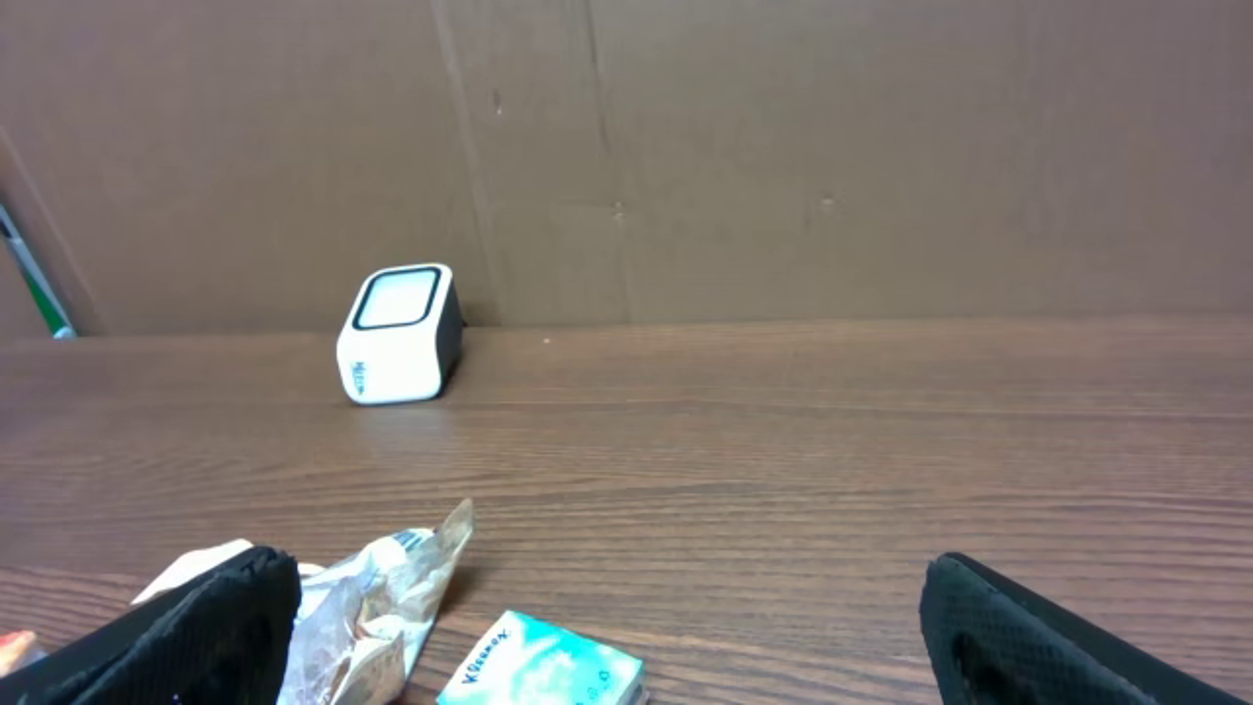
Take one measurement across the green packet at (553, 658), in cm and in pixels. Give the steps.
Actual size ≈ 7.5 cm
Opposite edges: (466, 658), (637, 658)
Size in pixels = 637 − 466 = 171 px
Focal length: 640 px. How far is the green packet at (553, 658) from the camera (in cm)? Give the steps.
Distance = focal length × actual size / size in pixels = 640 × 7.5 / 171 = 28.1 cm
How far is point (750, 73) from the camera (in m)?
0.526
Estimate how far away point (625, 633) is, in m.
0.309
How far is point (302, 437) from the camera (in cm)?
52.7
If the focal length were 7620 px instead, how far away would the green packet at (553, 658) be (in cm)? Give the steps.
Distance = focal length × actual size / size in pixels = 7620 × 7.5 / 171 = 334.2 cm
